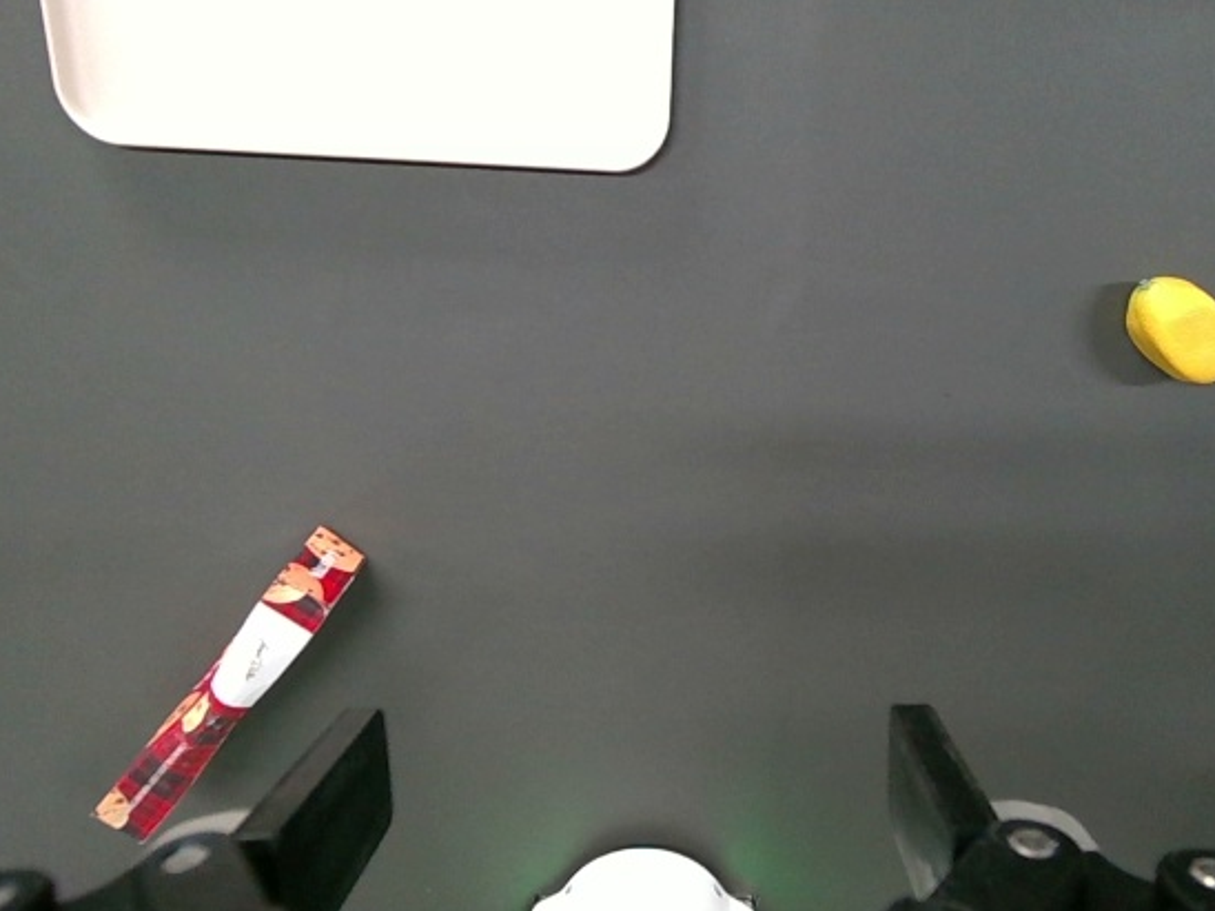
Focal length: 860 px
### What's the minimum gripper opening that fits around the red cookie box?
3.7 cm

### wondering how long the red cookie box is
24.5 cm

